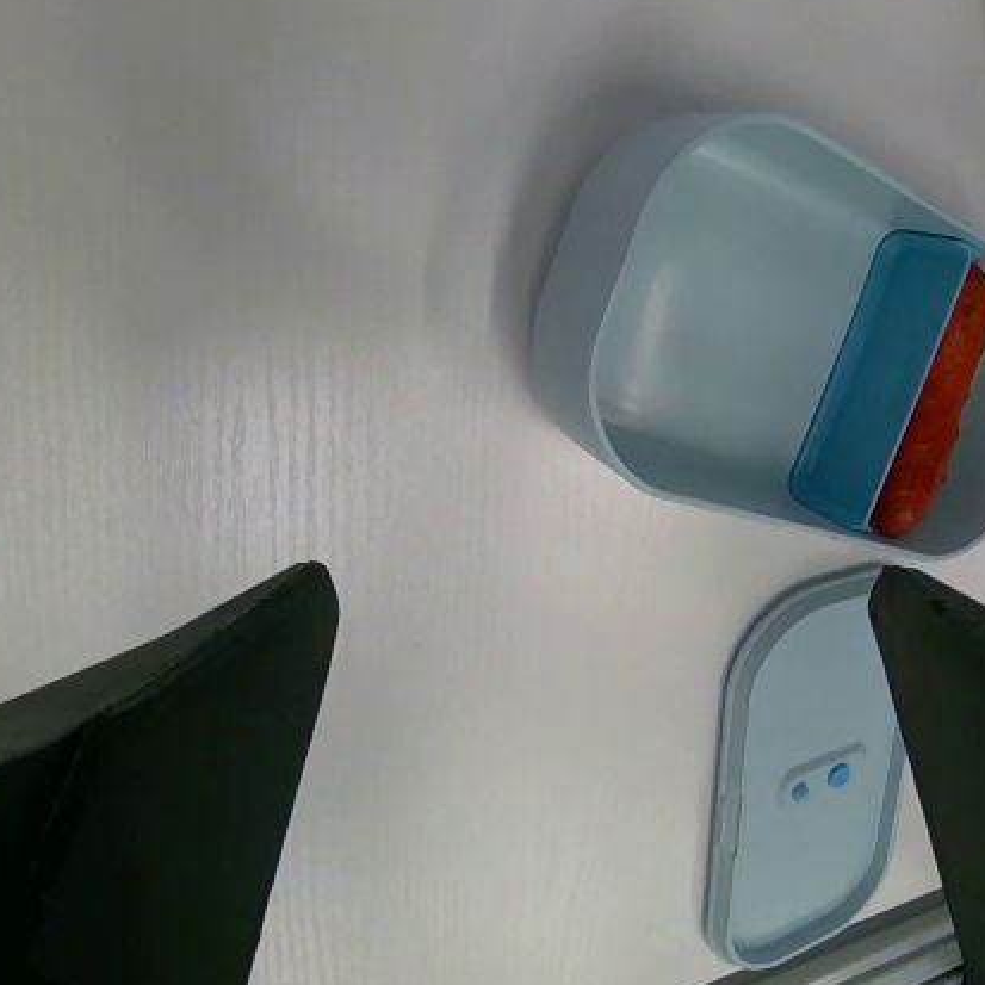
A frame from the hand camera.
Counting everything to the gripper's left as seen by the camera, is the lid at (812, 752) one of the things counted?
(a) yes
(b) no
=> (b) no
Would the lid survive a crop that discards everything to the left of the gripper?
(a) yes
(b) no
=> (a) yes
